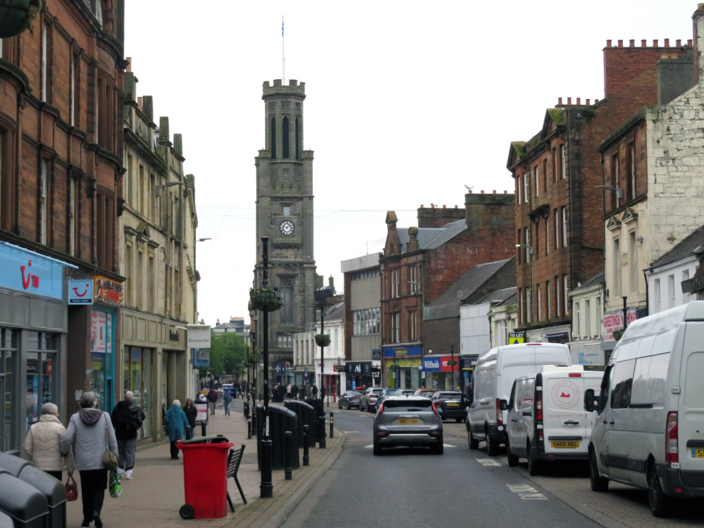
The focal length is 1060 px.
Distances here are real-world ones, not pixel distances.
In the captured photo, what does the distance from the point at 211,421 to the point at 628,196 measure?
23449mm

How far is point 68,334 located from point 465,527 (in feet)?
48.4

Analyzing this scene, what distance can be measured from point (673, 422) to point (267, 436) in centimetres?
907

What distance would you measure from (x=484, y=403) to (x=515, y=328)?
34542 millimetres

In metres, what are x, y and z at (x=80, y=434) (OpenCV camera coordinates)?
(-3.36, 2.11, 13.19)

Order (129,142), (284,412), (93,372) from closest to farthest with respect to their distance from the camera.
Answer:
(284,412), (93,372), (129,142)

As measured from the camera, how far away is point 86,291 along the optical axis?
77.4 feet

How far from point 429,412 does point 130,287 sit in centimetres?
1099

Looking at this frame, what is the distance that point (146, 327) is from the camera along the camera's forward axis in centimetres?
3516

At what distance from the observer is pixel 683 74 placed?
41062 mm

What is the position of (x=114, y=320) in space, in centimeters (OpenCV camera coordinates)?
(-663, 156, 2969)

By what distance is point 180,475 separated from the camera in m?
21.3

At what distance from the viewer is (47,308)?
22.0 m

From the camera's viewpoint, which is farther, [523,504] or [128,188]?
[128,188]

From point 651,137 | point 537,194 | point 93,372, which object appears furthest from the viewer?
point 537,194

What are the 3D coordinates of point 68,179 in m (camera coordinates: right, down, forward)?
(-6.49, -1.94, 24.33)

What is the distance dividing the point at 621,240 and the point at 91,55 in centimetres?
2369

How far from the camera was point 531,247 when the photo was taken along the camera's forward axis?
55781mm

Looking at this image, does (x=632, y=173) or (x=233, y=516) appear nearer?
(x=233, y=516)

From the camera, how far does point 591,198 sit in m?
49.5

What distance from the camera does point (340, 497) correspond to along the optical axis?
660 inches

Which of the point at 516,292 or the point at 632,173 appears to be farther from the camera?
the point at 516,292

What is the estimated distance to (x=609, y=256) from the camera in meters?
43.6
